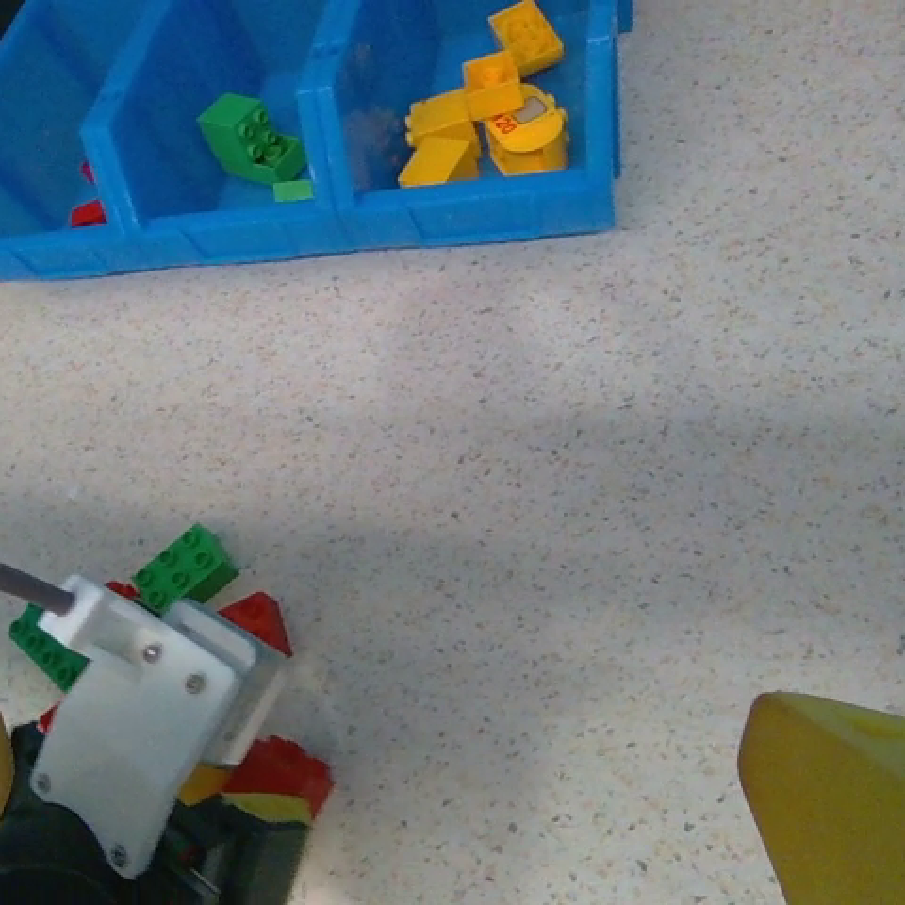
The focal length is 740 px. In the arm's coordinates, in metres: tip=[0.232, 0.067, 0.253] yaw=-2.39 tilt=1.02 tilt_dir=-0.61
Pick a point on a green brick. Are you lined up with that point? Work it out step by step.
Green brick: pixel (193, 566)
Where the gripper would land, going straight down: (573, 838)
Gap right in the image ≈ -0.176 m
Gap up in the image ≈ 0.133 m
Image right, in the arm's axes = (cos(yaw), sin(yaw)) = (cos(-2.39), sin(-2.39)) = (-0.731, -0.683)
Image up, in the arm's axes = (-sin(yaw), cos(yaw)) = (0.683, -0.731)
Move = gap right × image right + gap up × image up = -0.176 × (-0.731, -0.683) + 0.133 × (0.683, -0.731) = (0.219, 0.023) m
Goal = tip + move = (0.232, 0.067) + (0.219, 0.023) = (0.451, 0.090) m
Distance to move = √(0.219² + 0.023²) = 0.220 m
Lined up (within 0.02 m)? 0.220 ≥ 0.02, so no
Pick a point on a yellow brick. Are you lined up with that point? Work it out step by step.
Yellow brick: pixel (440, 161)
Where the gripper would land, going straight down: (573, 838)
Gap right in the image ≈ -0.021 m
Gap up in the image ≈ 0.364 m
Image right, in the arm's axes = (cos(yaw), sin(yaw)) = (cos(-2.39), sin(-2.39)) = (-0.731, -0.683)
Image up, in the arm's axes = (-sin(yaw), cos(yaw)) = (0.683, -0.731)
Move = gap right × image right + gap up × image up = -0.021 × (-0.731, -0.683) + 0.364 × (0.683, -0.731) = (0.264, -0.252) m
Goal = tip + move = (0.232, 0.067) + (0.264, -0.252) = (0.496, -0.185) m
Distance to move = √(0.264² + (-0.252)²) = 0.365 m
Lined up (within 0.02 m)? 0.365 ≥ 0.02, so no
